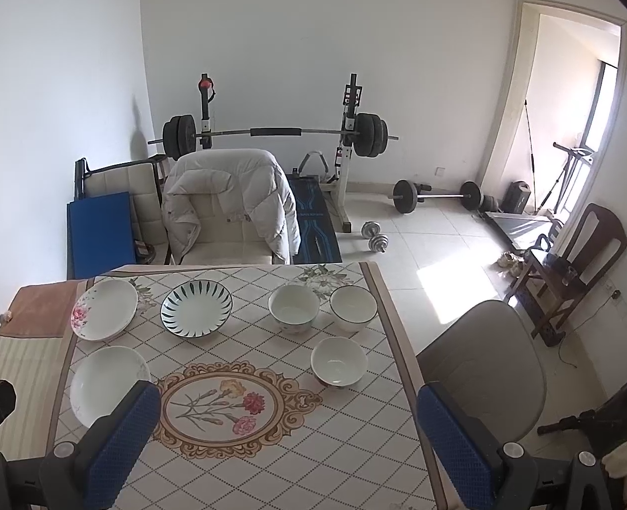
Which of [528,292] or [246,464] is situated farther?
[528,292]

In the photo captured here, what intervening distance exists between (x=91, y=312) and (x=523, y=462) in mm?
910

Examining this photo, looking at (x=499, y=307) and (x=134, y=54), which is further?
(x=134, y=54)

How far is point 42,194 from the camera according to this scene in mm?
832

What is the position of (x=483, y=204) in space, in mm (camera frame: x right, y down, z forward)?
(1653, -535, 2651)

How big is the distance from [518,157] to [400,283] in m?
2.038

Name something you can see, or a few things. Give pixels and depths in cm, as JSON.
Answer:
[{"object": "dark-rimmed bowl", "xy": [353, 308], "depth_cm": 76.1}, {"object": "white jacket", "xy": [231, 196], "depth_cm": 124.4}, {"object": "floral bowl", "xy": [294, 307], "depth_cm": 74.9}, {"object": "red-footed bowl", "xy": [338, 362], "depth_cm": 64.2}]

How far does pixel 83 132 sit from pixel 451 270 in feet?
7.756

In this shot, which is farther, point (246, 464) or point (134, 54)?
point (134, 54)

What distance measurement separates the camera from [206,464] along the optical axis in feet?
1.447

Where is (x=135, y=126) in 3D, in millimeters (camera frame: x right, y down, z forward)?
(-1161, -911, 1695)

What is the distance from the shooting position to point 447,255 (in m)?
2.140

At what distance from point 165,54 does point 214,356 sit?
7.092 feet

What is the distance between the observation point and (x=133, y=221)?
1239 millimetres

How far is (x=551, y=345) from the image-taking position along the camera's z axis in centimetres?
156.6

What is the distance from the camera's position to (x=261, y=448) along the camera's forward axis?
0.480 meters

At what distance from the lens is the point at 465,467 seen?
7.1 centimetres

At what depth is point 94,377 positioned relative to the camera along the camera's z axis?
534 millimetres
